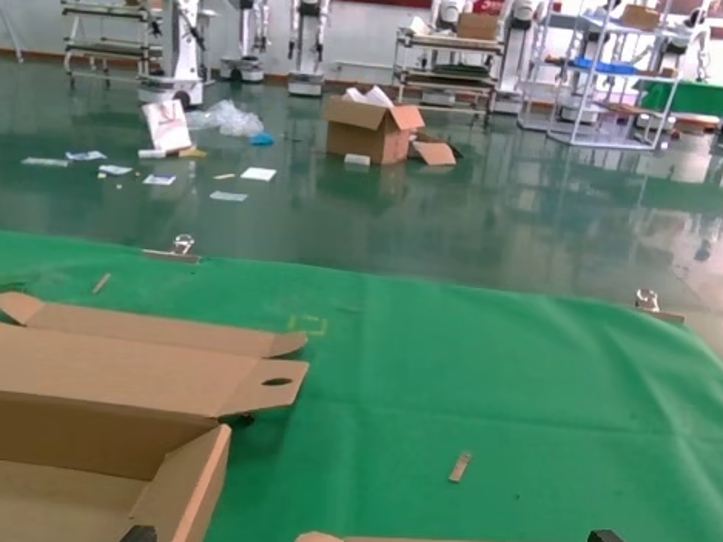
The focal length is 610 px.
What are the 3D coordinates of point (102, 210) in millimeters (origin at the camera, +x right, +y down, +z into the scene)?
(-1312, -308, 3006)

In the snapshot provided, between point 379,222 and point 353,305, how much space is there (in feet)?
8.55

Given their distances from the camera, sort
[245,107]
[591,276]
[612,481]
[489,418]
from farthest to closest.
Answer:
[245,107] → [591,276] → [489,418] → [612,481]

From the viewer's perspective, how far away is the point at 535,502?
42.7cm

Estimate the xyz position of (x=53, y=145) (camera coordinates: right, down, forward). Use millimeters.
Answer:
(-1995, -813, 3825)

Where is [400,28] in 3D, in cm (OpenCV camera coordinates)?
(33.7, -215.6, 542.3)

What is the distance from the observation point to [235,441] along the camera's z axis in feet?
1.49

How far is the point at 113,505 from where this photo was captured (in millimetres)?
369

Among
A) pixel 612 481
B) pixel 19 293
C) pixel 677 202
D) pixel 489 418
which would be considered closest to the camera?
pixel 612 481

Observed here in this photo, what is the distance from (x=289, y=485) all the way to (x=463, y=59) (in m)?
5.56

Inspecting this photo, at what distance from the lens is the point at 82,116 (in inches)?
178.53

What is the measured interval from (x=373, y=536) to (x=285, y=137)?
4359 millimetres

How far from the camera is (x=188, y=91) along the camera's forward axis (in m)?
5.05

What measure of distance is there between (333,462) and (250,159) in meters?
3.73

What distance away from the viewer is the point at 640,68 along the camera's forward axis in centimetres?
510.7

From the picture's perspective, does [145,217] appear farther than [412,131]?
No

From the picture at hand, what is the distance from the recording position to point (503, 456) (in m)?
0.47

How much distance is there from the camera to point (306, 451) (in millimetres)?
450

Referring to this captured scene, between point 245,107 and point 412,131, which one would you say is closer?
point 412,131

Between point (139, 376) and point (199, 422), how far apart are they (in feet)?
0.30

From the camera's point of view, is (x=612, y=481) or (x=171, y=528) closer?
(x=171, y=528)

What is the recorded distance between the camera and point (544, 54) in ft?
17.68

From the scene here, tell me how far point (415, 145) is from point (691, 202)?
6.194 feet
